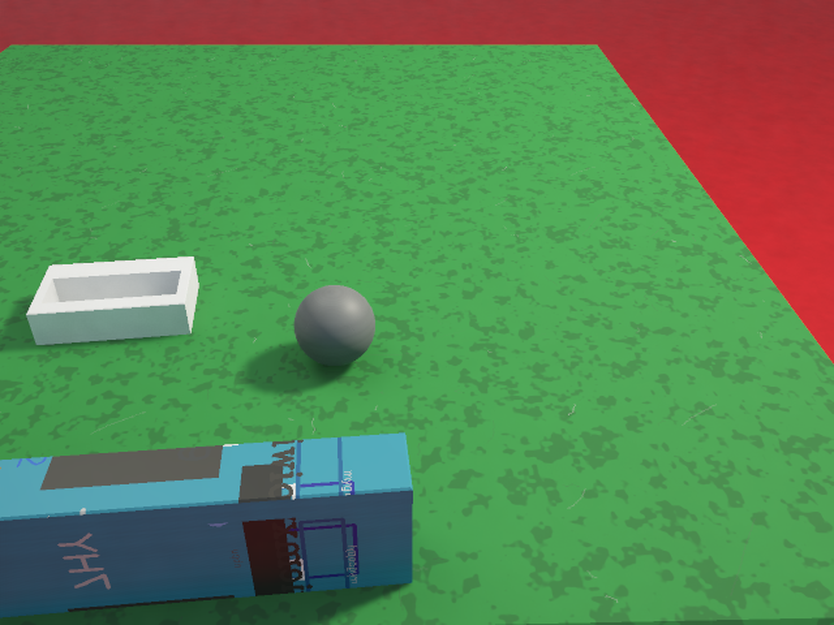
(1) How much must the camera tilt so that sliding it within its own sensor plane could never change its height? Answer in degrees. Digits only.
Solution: 55
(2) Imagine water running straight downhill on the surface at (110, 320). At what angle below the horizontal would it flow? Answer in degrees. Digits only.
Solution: 90
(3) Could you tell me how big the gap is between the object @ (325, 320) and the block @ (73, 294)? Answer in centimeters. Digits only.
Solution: 6.6
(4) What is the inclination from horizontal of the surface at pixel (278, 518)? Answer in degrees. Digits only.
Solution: 90
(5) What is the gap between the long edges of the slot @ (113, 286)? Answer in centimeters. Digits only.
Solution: 2.5
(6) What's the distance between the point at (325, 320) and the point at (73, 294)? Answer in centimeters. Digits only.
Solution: 16.9
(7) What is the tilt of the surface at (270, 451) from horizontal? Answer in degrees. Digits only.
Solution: 0
